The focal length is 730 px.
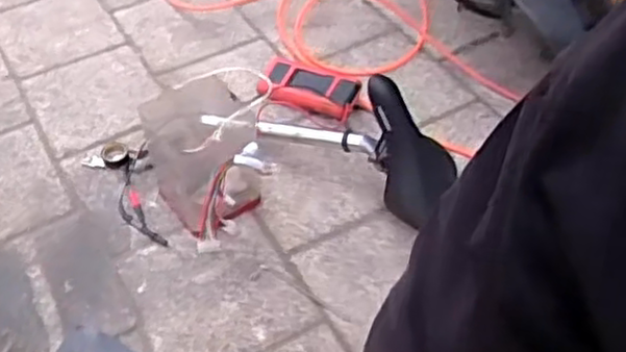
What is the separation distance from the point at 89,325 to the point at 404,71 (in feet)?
2.46

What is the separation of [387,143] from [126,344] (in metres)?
0.49

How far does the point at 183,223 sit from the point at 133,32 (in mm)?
549

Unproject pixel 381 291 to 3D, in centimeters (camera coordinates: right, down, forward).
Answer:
(10.0, 17.4, 114.3)

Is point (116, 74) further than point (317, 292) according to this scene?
Yes

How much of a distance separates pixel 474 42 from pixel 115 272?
0.86m

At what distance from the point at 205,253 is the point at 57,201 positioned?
29.2 cm

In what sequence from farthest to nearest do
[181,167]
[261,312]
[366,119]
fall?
[366,119] → [181,167] → [261,312]

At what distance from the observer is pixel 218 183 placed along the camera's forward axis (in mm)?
1096

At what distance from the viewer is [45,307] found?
3.554ft

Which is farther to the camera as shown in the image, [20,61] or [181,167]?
[20,61]

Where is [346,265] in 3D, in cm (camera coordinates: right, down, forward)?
(4.9, 13.8, 116.6)

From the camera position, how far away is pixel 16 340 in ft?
3.43

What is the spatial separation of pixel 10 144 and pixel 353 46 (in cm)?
70.5

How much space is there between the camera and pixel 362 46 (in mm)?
1507

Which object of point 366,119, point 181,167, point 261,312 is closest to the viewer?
point 261,312

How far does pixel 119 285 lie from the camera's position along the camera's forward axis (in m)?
1.13

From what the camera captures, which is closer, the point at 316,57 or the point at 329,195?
the point at 329,195

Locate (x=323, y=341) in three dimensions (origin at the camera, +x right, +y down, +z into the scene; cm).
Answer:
(1.2, 23.8, 108.1)

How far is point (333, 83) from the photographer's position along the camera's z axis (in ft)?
4.52

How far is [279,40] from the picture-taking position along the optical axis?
1.51 metres

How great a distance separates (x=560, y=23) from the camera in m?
1.22

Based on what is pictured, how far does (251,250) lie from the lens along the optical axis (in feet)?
3.86
